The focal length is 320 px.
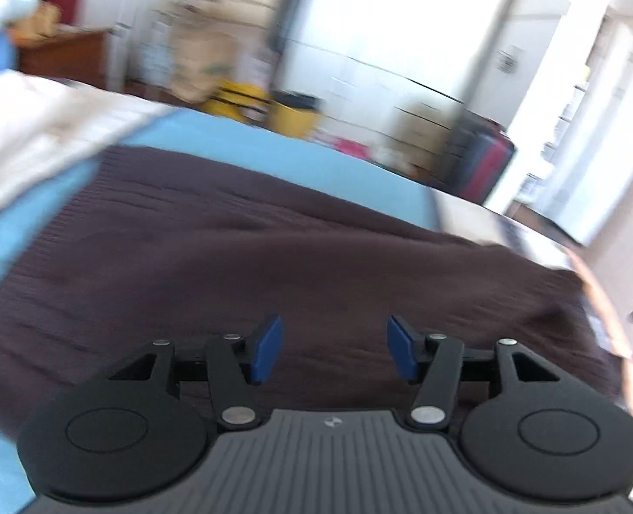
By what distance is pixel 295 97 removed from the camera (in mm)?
1343

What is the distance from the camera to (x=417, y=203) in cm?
49.3

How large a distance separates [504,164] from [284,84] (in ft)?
3.908

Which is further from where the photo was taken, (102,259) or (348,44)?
(348,44)

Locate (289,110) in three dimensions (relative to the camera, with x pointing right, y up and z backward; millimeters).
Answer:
(-125, 649, -1331)

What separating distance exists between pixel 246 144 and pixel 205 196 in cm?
18.3

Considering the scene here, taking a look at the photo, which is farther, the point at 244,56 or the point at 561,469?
the point at 244,56

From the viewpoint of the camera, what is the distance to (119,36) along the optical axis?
0.855m

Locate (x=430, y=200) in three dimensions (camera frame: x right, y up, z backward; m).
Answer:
(0.194, 0.096, -0.522)

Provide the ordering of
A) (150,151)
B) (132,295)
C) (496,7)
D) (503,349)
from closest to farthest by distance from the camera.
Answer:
1. (503,349)
2. (132,295)
3. (150,151)
4. (496,7)

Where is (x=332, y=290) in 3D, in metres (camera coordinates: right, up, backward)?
(0.015, -0.031, -0.291)

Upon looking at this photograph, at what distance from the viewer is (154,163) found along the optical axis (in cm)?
33.6

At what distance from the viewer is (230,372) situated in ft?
0.264

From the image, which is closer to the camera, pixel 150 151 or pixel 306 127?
pixel 150 151

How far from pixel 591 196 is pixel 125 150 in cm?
299.3

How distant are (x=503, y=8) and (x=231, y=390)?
2.111m

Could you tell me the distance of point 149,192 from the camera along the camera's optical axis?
0.316 meters

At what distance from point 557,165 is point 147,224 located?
2843 mm

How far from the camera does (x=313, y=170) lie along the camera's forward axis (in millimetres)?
472

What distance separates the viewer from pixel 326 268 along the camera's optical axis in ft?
1.016

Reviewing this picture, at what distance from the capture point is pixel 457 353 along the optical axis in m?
0.087

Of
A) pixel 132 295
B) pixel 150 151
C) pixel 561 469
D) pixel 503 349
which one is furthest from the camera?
pixel 150 151

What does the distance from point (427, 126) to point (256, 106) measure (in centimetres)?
99.7
